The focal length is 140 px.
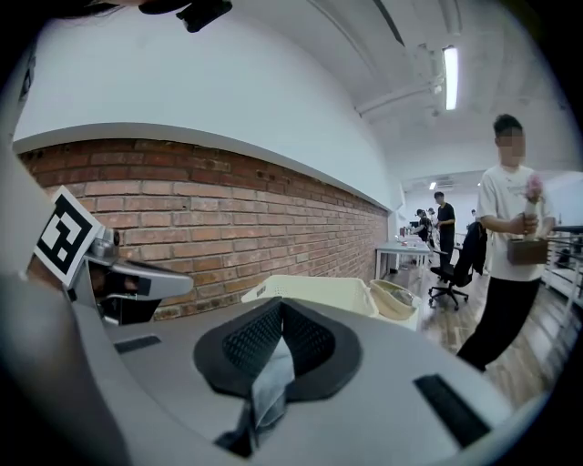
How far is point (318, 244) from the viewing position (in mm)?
935

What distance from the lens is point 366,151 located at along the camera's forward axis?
1.452 m

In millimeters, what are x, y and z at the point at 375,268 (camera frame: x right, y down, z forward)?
(1367, 548, 1884)

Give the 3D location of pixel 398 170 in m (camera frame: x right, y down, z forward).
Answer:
(2.379, -1.333, 2.330)

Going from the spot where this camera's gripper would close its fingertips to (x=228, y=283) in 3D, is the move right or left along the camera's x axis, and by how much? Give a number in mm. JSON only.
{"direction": "left", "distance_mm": 244}

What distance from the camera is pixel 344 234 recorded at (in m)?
1.200

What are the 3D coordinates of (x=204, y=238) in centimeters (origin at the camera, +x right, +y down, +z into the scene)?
(-31.9, 2.4, 48.4)

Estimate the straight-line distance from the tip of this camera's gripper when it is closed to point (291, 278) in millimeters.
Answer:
459

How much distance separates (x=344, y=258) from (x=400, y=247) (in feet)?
4.336

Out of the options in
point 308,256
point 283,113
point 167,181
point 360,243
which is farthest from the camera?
point 360,243

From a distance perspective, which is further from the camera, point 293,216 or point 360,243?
point 360,243

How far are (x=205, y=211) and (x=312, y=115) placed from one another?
895 mm

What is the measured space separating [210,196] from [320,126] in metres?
0.834

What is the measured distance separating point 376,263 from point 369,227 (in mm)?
634

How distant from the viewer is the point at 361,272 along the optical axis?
1484 mm

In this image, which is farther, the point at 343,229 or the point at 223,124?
the point at 343,229

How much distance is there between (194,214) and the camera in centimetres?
46.1

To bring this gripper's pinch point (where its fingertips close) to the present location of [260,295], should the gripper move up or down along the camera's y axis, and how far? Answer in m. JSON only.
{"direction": "down", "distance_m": 0.165}

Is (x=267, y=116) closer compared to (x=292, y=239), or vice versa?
(x=267, y=116)

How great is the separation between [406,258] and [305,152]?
410.2 cm

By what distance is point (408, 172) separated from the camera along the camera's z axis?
2.180 meters

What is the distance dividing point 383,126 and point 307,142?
2.711m

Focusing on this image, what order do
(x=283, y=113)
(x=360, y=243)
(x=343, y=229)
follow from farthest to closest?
(x=360, y=243), (x=343, y=229), (x=283, y=113)

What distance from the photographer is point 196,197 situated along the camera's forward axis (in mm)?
464

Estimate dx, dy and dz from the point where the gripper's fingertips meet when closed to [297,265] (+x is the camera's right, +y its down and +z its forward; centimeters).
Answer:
(6.6, 14.1, 69.6)

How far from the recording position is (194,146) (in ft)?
1.450

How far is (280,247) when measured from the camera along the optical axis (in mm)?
723
